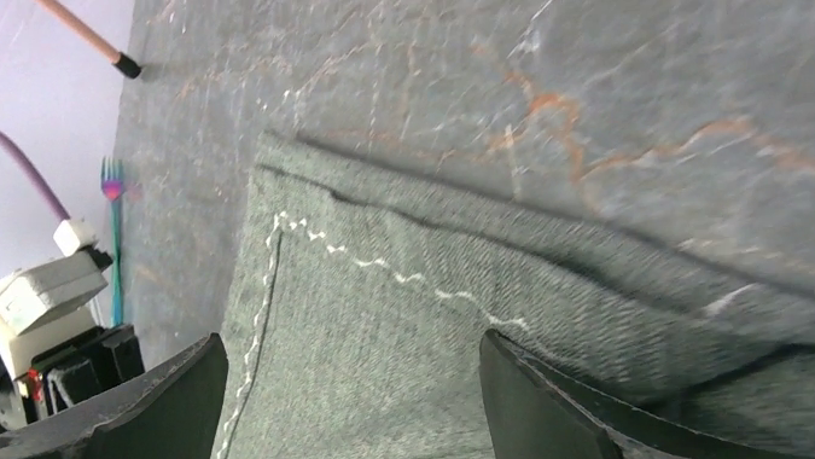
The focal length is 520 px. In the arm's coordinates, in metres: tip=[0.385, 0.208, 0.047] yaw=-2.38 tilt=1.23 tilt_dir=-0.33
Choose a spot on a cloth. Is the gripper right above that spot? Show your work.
Cloth: pixel (393, 263)
Where the gripper would land: (449, 345)
Offset right in the picture ≈ -0.024 m
Offset up in the picture ≈ 0.030 m
Picture right, in the arm's axes = (cos(yaw), sin(yaw)) = (cos(-2.38), sin(-2.38)) = (-0.724, -0.690)
Picture up, in the arm's axes = (-sin(yaw), cos(yaw)) = (0.690, -0.724)
Move = offset right * picture right + offset up * picture up = -0.024 * (-0.724, -0.690) + 0.030 * (0.690, -0.724) = (0.038, -0.005) m
Target = tip + move = (0.385, 0.208) + (0.038, -0.005) = (0.423, 0.203) m
Length of the move = sqrt(0.038^2 + (-0.005)^2) = 0.038 m
Lined up (within 0.02 m)? 0.038 >= 0.02, so no
